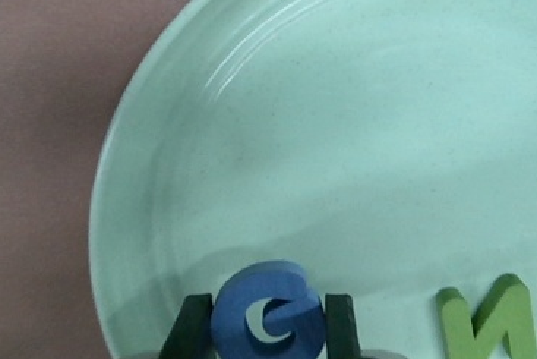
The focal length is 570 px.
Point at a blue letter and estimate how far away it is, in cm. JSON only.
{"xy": [267, 321], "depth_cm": 15.2}
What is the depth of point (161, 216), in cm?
17.2
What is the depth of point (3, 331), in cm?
18.8
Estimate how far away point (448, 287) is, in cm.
18.8
